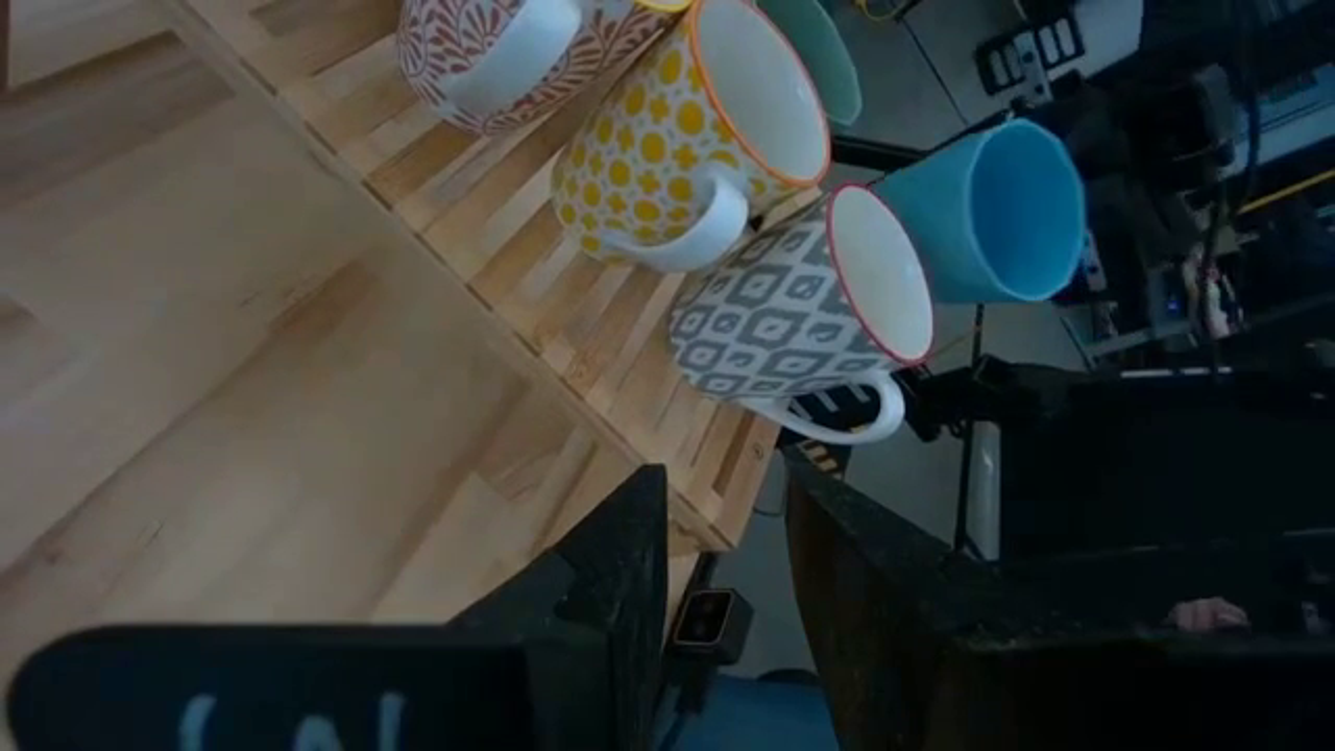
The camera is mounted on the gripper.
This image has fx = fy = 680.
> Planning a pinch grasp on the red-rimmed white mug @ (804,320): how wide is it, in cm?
11.1 centimetres.
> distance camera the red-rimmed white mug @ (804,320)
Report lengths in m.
0.266 metres.
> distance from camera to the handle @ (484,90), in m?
0.247 metres.
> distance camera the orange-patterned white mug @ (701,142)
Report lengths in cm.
25.3 centimetres.
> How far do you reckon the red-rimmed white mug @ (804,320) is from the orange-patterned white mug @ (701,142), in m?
0.078 metres.
